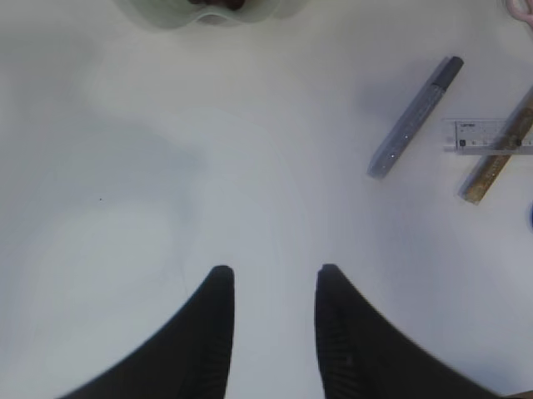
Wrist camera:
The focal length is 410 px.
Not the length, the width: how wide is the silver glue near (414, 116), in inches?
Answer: Side to side, the width of the silver glue near (414, 116) is about 0.8 inches.
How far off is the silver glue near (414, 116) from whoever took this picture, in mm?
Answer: The depth of the silver glue near (414, 116) is 357 millimetres.
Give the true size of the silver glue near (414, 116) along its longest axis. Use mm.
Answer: The estimated length of the silver glue near (414, 116) is 129 millimetres.
